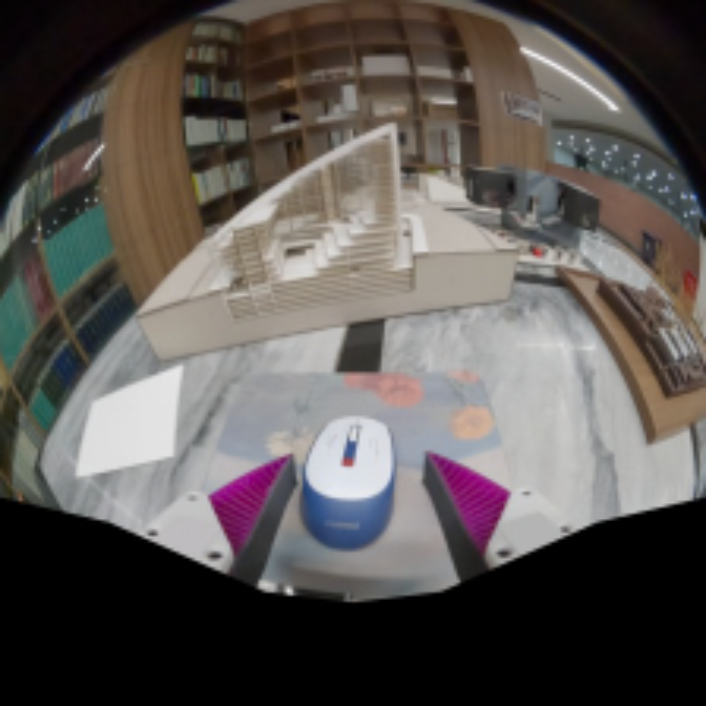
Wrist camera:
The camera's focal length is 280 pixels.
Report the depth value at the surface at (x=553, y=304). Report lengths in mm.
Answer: 366mm
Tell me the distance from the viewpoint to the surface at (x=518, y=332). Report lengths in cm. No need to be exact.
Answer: 32cm
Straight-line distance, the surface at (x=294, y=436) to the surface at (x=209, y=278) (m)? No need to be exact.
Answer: 0.25m
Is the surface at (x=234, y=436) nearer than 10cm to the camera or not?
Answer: no
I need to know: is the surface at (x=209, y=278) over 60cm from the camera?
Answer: no
